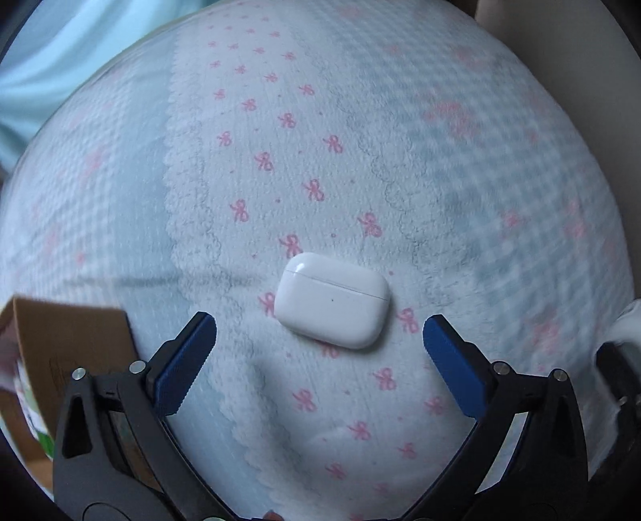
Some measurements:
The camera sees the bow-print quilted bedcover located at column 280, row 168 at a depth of 5.9 inches.
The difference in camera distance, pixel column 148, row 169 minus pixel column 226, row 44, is -1.4 inches.
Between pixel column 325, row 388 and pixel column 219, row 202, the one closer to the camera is pixel column 325, row 388.
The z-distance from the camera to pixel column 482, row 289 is 5.0 inches.
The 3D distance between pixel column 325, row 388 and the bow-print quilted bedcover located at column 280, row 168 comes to 5.3 inches.
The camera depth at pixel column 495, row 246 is 5.2 inches.
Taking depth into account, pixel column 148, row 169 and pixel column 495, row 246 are 10.3 inches apart.
